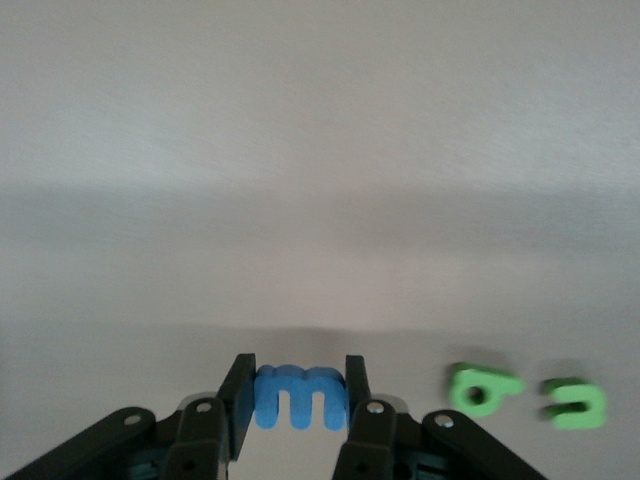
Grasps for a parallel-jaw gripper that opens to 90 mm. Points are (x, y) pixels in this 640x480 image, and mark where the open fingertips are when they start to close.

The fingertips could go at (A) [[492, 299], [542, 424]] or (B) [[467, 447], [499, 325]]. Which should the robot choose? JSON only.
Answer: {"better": "B", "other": "slips"}

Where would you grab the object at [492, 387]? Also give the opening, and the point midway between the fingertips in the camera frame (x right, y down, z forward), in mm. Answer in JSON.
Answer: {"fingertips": [[471, 428], [493, 347]], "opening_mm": 45, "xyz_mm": [81, 74, 197]}

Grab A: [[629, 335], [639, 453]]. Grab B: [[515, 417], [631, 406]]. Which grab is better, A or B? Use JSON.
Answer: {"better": "B", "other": "misses"}

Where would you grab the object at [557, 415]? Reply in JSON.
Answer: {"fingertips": [[524, 403], [621, 398]]}

